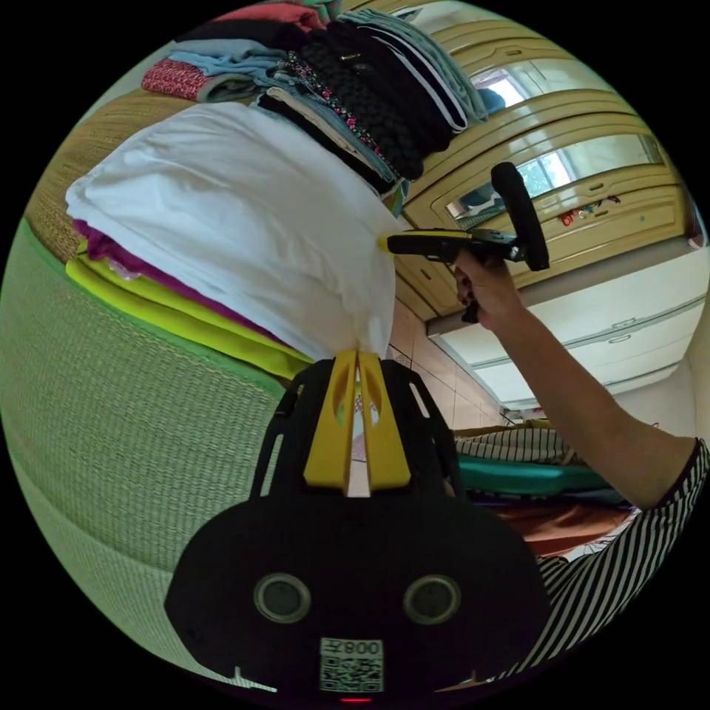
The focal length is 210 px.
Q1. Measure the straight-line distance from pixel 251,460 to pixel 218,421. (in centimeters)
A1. Best guess: 4.9 centimeters.

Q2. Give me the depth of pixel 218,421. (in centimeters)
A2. Its depth is about 16.2 centimeters.

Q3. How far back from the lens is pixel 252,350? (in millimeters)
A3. The depth is 184 millimeters.

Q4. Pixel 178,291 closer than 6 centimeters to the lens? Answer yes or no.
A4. no

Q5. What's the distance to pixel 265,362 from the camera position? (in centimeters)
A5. Depth: 19.1 centimeters.

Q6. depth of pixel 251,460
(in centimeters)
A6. 17.4 centimeters, roughly.

